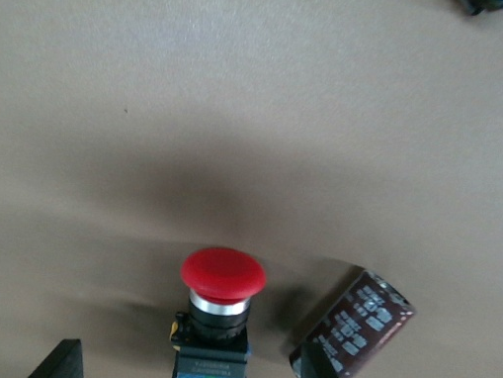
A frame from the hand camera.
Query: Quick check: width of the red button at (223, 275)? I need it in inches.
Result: 1.4 inches
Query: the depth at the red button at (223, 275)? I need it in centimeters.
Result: 16.7 centimeters
